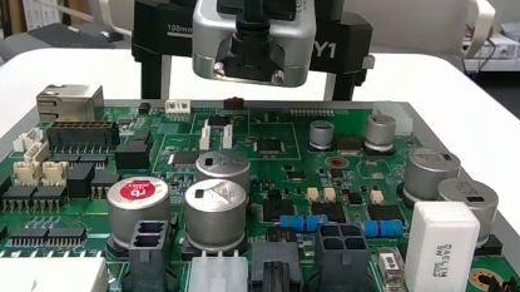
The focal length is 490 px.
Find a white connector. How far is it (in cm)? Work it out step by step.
Pixel: (216, 283)
Endpoints: (188, 289), (247, 289)
Span in pixels = 247 - 188 = 59 px
Physical span ≈ 1.4 cm
Distance = focal length · physical span / span in pixels = 490 · 1.4 / 59 = 11.6 cm
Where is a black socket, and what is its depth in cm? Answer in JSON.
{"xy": [342, 253], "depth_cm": 11.8}
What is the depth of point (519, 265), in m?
0.135
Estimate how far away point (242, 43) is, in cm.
15.0
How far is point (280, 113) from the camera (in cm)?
23.4
